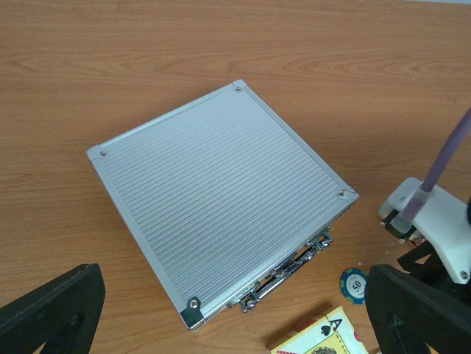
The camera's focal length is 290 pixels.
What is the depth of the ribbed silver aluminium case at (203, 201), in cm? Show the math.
True size ~ 20.0 cm
Edges: (137, 241), (304, 142)
Size in pixels = sqrt((304 - 137)**2 + (241 - 142)**2) = 194 px
Depth = focal length * true size / size in pixels = 290 * 20.0 / 194 = 29.9 cm
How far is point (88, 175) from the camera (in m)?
0.35
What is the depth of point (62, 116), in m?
0.38
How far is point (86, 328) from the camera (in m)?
0.09
